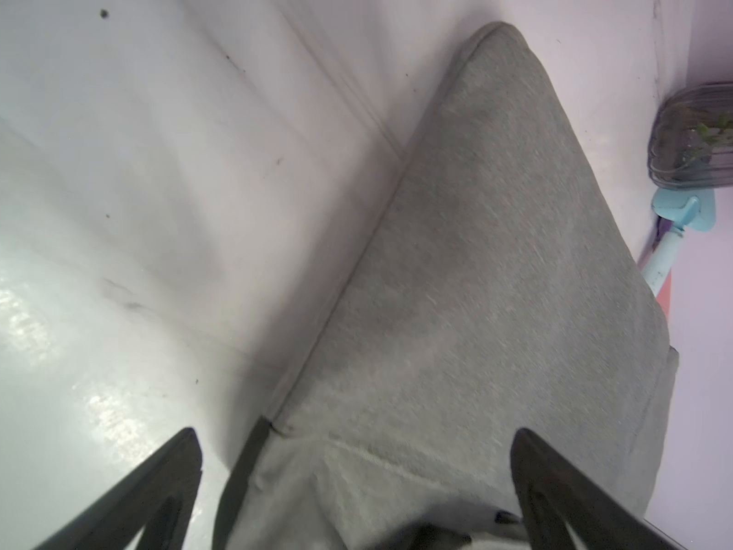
[INFO] the laptop bag located at column 475, row 310 left/right of gripper: right
[INFO] fingers to the laptop bag located at column 475, row 310 forward along the approach axis (millimeters): 74
